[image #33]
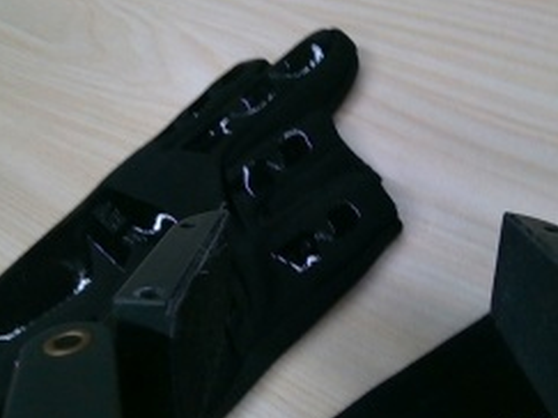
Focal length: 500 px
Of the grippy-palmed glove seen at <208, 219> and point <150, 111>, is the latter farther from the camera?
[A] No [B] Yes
B
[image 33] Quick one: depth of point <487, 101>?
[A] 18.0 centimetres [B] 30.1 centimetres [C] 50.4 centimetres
A
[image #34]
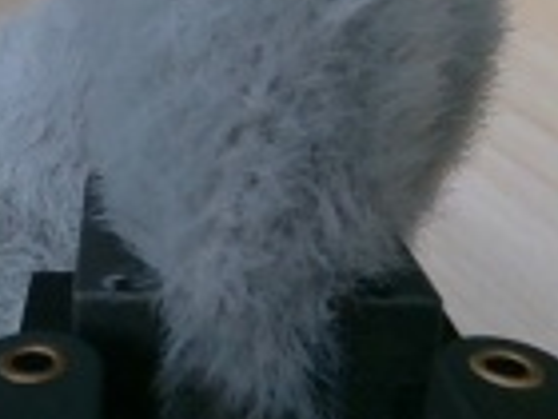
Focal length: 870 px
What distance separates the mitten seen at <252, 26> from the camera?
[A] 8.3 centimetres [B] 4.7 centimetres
A
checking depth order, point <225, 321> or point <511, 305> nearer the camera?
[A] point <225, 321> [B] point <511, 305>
A
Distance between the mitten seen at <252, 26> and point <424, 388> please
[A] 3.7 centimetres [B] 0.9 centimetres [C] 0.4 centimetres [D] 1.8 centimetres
A
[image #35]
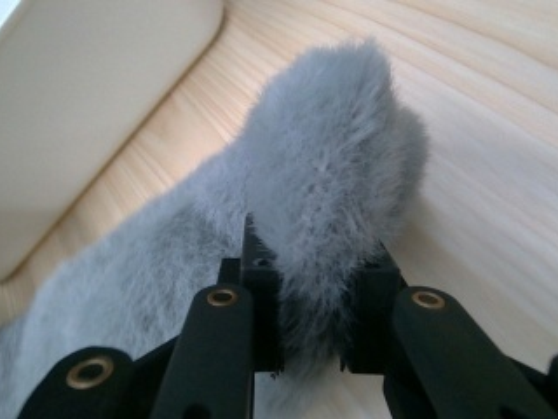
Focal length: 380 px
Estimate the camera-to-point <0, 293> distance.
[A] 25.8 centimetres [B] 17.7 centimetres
A
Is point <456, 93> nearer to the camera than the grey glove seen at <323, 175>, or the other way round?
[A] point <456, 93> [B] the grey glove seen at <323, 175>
B
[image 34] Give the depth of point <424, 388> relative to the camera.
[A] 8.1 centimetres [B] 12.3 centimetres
A
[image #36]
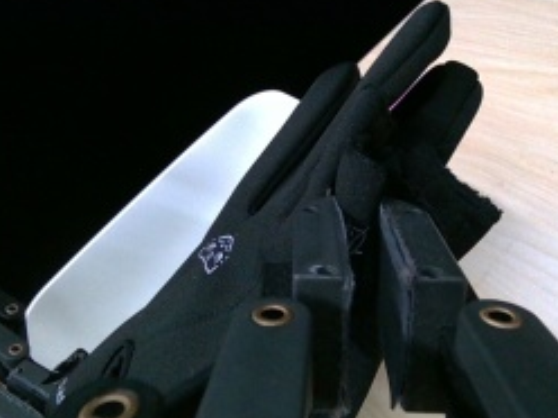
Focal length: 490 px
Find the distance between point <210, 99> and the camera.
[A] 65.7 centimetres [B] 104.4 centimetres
B
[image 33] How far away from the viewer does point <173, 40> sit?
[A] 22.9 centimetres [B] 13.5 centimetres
A
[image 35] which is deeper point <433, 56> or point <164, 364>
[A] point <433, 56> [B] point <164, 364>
A
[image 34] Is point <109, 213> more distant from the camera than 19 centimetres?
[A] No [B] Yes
A
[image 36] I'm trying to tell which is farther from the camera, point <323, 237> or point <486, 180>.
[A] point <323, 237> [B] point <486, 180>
B
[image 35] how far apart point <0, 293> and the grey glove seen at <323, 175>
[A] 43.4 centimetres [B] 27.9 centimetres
B
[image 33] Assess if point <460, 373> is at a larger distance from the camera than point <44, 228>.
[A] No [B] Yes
A
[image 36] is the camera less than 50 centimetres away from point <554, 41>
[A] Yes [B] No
A
